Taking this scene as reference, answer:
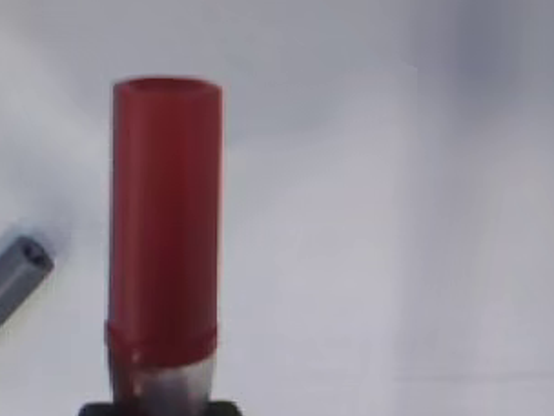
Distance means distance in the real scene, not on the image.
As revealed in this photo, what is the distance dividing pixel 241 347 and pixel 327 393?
2.2 centimetres

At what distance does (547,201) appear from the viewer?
19.4cm

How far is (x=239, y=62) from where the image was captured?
0.629 feet

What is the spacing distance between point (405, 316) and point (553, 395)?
0.04m

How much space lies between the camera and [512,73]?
0.19m

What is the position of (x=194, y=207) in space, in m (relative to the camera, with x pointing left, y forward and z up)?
(0.009, 0.098, 0.000)

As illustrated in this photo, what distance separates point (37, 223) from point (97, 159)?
2.2cm

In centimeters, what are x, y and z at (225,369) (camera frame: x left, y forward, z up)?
(1.2, 21.0, -3.8)

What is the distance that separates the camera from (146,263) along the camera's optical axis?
9.8 cm

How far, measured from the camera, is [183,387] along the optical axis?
102 mm

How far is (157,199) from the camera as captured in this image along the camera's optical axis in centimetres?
9.7

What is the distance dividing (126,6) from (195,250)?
105 mm

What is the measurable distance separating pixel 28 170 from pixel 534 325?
0.12m

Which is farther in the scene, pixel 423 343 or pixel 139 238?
pixel 423 343

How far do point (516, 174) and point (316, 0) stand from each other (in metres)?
0.06

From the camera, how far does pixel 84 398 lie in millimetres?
215

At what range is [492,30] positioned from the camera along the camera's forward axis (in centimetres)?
18.6

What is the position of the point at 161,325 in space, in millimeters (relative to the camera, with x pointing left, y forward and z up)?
(13, 100, -13)

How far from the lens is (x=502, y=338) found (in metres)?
0.20

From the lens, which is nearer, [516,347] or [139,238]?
[139,238]

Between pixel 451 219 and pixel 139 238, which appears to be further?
pixel 451 219
